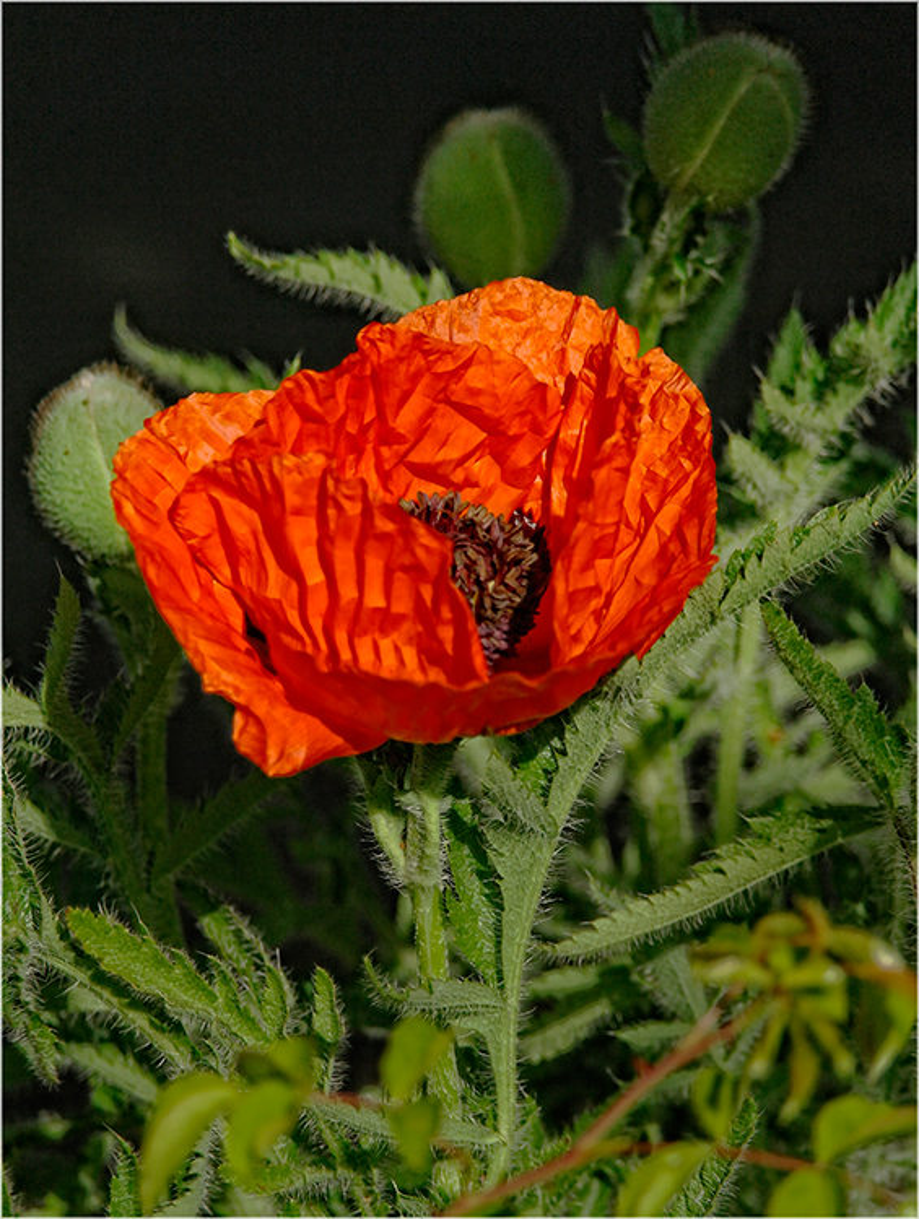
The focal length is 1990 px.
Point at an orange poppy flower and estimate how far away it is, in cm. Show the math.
Location: (425, 524)
Opposite edges: (161, 607), (708, 441)
Span in the image = √((708 − 161)² + (607 − 441)²) = 572 px
Real span ≈ 9.8 cm
Depth = focal length × real span ÷ span in the image = 1990 × 9.8 ÷ 572 = 34.1 cm
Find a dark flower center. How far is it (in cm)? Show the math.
Location: (492, 566)
Opposite edges: (451, 491), (527, 633)
Span in the image = √((527 − 451)² + (633 − 491)²) = 161 px
Real span ≈ 3.1 cm
Depth = focal length × real span ÷ span in the image = 1990 × 3.1 ÷ 161 = 38.3 cm
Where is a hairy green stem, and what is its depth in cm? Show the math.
Location: (430, 891)
Opposite edges: (423, 745), (449, 1115)
Span in the image = √((449 − 423)² + (1115 − 745)²) = 371 px
Real span ≈ 6.6 cm
Depth = focal length × real span ÷ span in the image = 1990 × 6.6 ÷ 371 = 35.4 cm
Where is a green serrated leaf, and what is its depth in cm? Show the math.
Location: (708, 615)
Opposite edges: (548, 800), (913, 475)
Span in the image = √((913 − 548)² + (800 − 475)²) = 489 px
Real span ≈ 8.5 cm
Depth = focal length × real span ÷ span in the image = 1990 × 8.5 ÷ 489 = 34.6 cm
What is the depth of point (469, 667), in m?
0.326
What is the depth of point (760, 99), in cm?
45.7
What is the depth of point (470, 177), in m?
0.503
